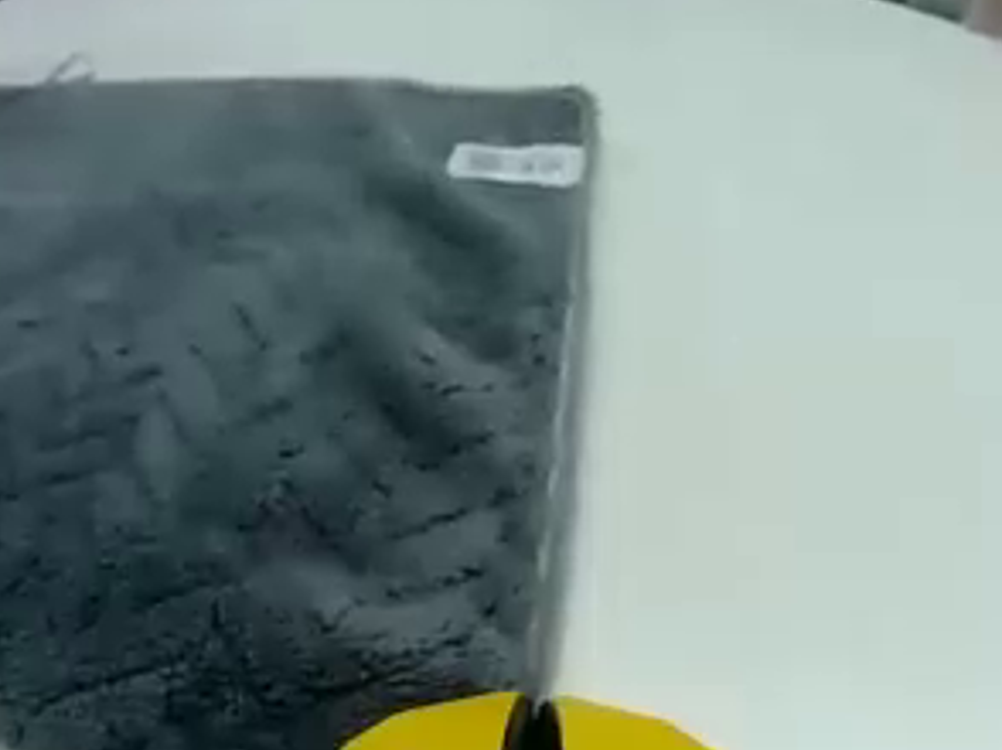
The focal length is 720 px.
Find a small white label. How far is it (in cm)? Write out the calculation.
Position in the image: (516, 158)
Opposite edges: (444, 167), (584, 167)
Apparent span = 584 − 444 = 140 px
Real span ≈ 5.5 cm
Distance from the camera = focal length × real span ÷ apparent span = 720 × 5.5 ÷ 140 = 28.3 cm
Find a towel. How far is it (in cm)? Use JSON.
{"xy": [131, 407], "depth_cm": 16.9}
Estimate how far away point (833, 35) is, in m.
0.57
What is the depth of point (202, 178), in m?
0.27
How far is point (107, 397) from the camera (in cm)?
17.1
